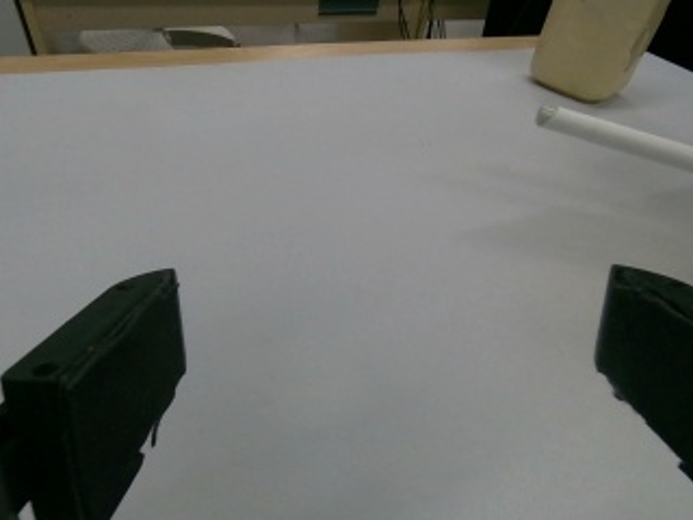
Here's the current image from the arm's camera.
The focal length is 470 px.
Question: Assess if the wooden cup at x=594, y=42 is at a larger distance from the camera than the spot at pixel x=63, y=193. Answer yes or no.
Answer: yes

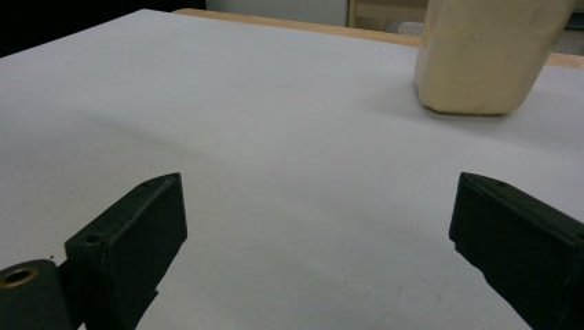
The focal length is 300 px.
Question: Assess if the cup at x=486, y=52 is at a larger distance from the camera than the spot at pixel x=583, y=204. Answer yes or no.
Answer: yes

